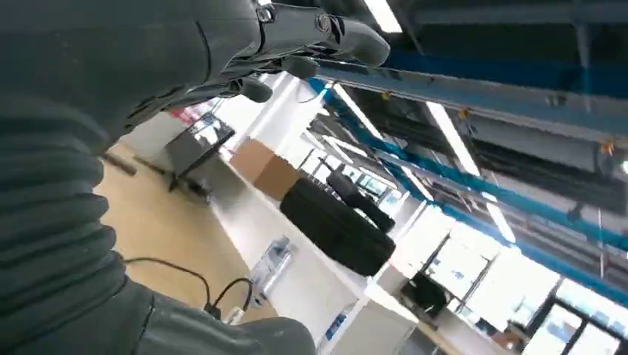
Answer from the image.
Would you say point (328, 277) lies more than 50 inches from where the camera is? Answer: no
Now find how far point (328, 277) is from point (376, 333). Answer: 10.6 inches
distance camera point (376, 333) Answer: 22.8 inches
